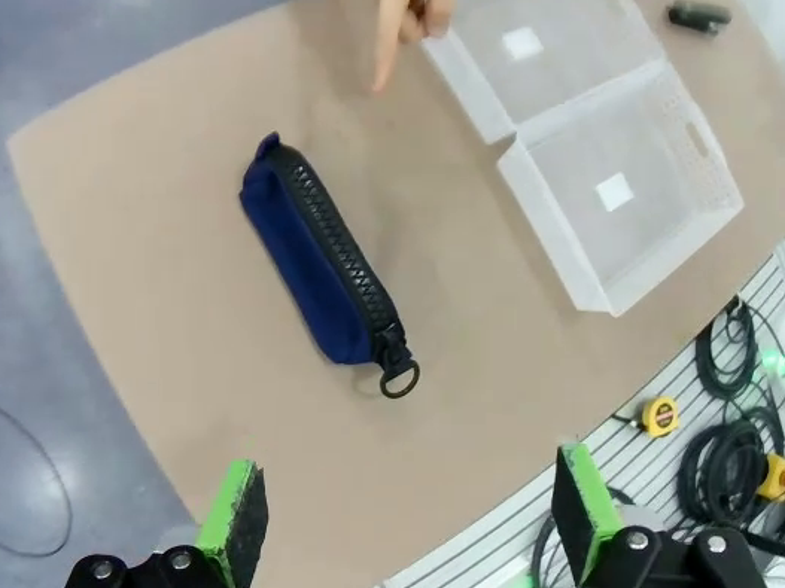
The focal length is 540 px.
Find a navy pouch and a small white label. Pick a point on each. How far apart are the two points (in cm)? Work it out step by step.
Navy pouch: pixel (349, 311), depth ≈ 45.4 cm
Small white label: pixel (614, 189), depth ≈ 61.0 cm
Offset in the image plane ≈ 34.6 cm
Depth offset = 61.0 − 45.4 = 15.6 cm
Total distance = √(offset in the image plane² + depth offset²) = √(34.6² + 15.6²) = 38.0 cm
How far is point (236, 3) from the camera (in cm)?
145.5
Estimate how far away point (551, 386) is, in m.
0.566
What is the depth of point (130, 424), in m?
1.278
